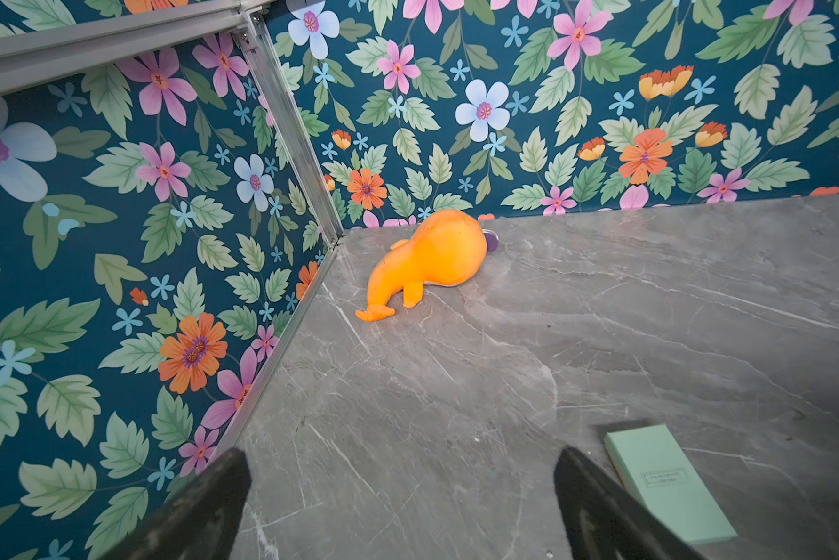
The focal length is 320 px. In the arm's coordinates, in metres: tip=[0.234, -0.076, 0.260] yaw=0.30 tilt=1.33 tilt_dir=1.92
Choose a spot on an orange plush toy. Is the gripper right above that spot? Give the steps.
Orange plush toy: pixel (429, 263)
Spot straight below the gripper: below the picture
Offset right in the picture ≈ -0.003 m
Offset up in the picture ≈ 0.339 m
Picture right, in the arm's axes = (cos(yaw), sin(yaw)) = (cos(0.30), sin(0.30)) = (0.955, 0.296)
Picture up, in the arm's axes = (-sin(yaw), cos(yaw)) = (-0.296, 0.955)
Move = offset right * picture right + offset up * picture up = -0.003 * (0.955, 0.296) + 0.339 * (-0.296, 0.955) = (-0.103, 0.323) m
Target = tip + move = (0.234, -0.076) + (-0.103, 0.323) = (0.131, 0.247) m
Length of the move = sqrt((-0.103)^2 + 0.323^2) = 0.339 m
Lined up (within 0.02 m)? 0.339 >= 0.02, so no
